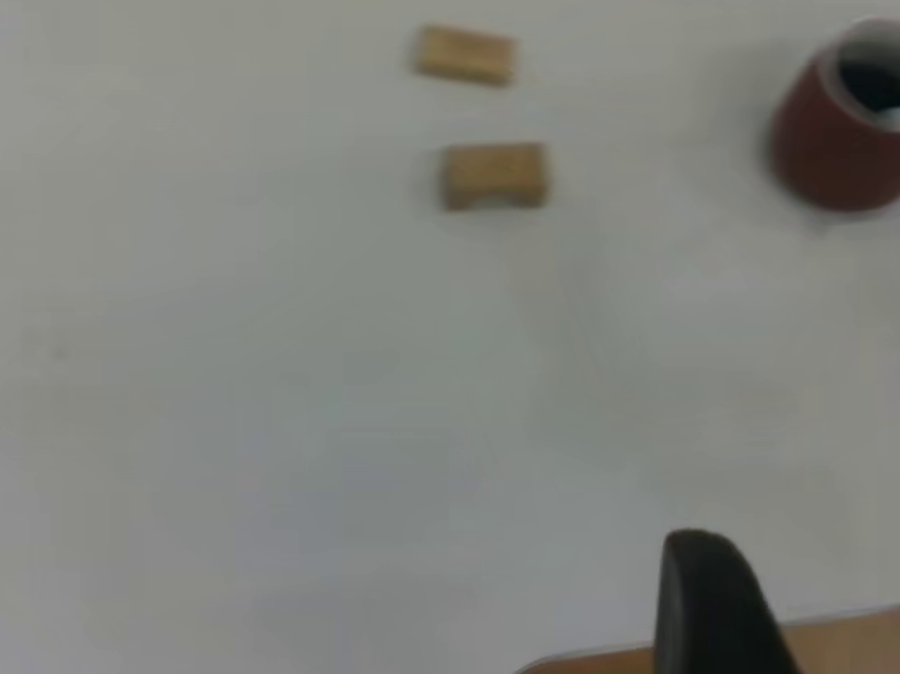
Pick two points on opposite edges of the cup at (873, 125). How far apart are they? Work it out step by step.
Physical span: about 9.8 cm
Endpoints: (842, 35), (898, 197)
Span in pixels = sqrt((898 - 842)^2 + (197 - 35)^2) = 171 px
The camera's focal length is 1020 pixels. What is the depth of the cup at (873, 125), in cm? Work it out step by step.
Distance = focal length * physical span / span in pixels = 1020 * 9.8 / 171 = 58.5 cm
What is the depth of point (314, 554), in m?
0.53
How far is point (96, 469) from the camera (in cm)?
54.6
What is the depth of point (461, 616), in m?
0.53
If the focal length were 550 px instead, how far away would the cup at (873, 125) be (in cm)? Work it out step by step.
Distance = focal length * physical span / span in pixels = 550 * 9.8 / 171 = 31.5 cm
